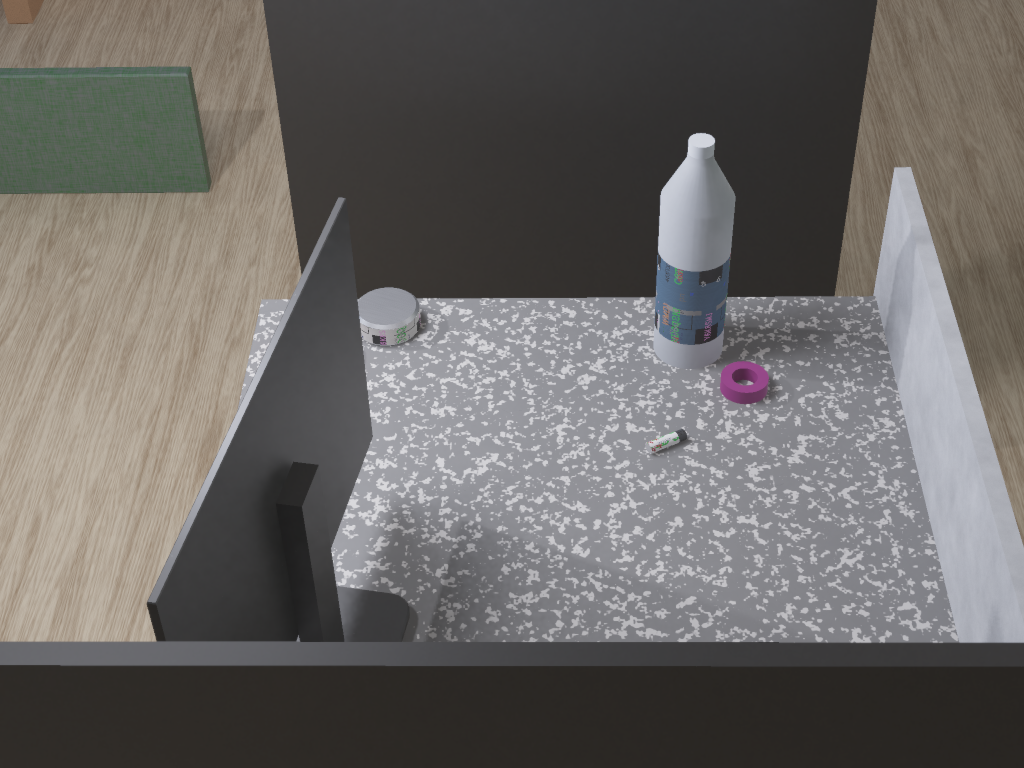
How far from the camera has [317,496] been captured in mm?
1490

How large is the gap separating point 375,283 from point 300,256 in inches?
4.97

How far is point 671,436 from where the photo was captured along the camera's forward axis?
6.180ft

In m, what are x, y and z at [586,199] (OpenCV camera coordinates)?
(0.113, -0.280, 2.405)

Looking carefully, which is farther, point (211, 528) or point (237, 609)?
point (237, 609)

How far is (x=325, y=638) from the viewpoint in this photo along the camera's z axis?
1.577 meters

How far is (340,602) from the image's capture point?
1709 mm

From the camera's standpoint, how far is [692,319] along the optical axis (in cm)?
194.0

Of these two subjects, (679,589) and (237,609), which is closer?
(237,609)

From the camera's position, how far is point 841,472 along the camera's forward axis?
6.077 ft

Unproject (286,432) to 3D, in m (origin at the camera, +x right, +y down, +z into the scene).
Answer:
(-0.208, 0.045, 1.460)

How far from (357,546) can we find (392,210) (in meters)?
0.784

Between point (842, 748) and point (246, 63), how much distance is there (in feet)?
10.203

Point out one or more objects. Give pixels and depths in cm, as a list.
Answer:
- can (388, 316): 203.0 cm
- battery (666, 441): 188.0 cm

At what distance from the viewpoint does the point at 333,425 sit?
5.308 feet

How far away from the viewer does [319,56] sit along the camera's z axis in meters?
2.249

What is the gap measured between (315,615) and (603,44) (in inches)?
40.57

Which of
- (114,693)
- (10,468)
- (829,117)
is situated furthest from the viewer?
(10,468)
